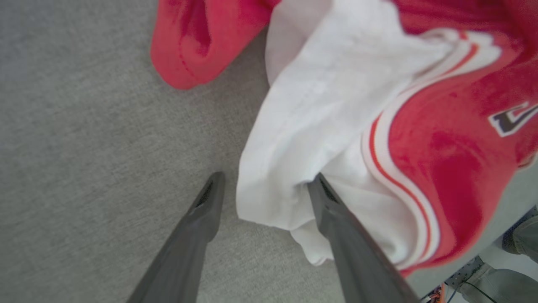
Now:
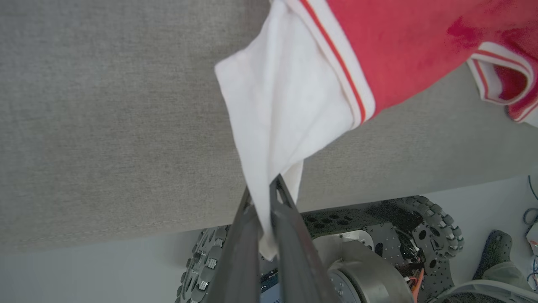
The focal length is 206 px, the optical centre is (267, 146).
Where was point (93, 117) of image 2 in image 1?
out of view
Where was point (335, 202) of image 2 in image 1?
out of view
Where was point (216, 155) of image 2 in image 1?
out of view
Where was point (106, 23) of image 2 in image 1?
out of view
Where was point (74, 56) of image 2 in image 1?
out of view
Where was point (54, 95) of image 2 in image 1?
out of view
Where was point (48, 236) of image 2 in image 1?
out of view
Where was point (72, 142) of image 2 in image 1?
out of view
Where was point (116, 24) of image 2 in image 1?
out of view
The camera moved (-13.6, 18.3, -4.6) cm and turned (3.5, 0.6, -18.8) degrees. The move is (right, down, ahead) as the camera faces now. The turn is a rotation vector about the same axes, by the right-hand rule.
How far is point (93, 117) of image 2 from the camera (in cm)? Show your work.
Same point in image 1: out of view, so can't triangulate
Depth ≈ 13.7 cm
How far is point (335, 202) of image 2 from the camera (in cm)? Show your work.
Same point in image 1: out of view, so can't triangulate
Depth ≈ 19.2 cm
